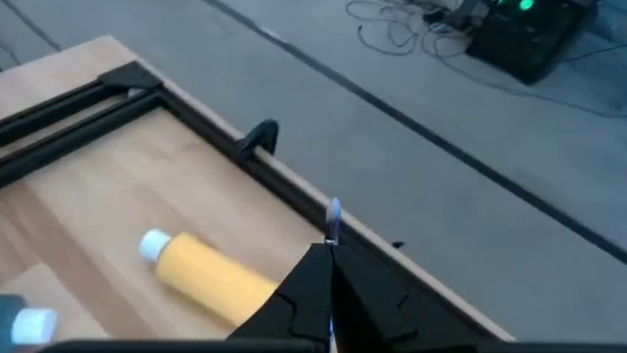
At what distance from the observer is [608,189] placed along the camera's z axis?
2067mm

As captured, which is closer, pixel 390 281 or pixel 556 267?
pixel 390 281

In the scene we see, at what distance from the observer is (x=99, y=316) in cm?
34.0

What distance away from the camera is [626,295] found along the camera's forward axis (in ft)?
5.35

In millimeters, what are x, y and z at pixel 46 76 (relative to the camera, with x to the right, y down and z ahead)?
(-360, -135, 513)

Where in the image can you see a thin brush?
[332, 218]

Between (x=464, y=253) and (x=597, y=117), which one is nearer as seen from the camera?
(x=464, y=253)

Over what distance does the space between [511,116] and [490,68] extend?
1.541 feet

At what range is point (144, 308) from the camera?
353 mm

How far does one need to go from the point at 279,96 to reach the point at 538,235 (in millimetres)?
1343

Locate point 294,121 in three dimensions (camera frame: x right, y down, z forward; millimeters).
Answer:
(-92, -259, 1875)

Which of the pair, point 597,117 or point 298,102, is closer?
point 298,102

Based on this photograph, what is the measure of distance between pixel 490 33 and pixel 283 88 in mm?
1465

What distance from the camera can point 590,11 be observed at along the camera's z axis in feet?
7.39

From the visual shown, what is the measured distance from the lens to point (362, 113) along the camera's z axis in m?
2.02

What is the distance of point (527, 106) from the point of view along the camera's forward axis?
2.40 meters

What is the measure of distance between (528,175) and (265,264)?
194.2 centimetres

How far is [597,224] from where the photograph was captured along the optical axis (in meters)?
1.88
